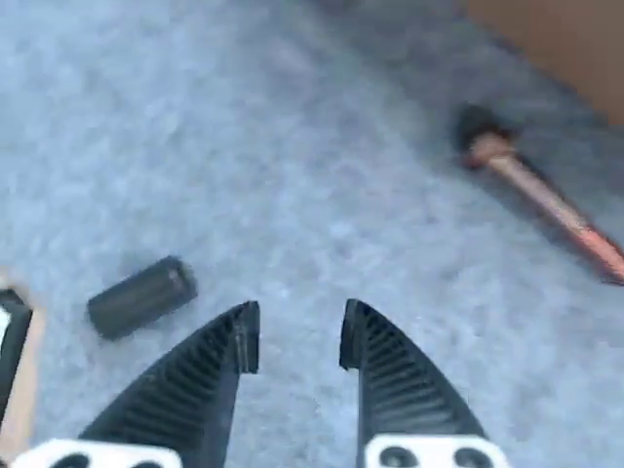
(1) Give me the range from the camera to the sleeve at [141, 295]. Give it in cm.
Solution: 15 centimeters
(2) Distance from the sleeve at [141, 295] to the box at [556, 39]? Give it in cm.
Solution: 15 centimeters
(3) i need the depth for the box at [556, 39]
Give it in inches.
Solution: 5 inches
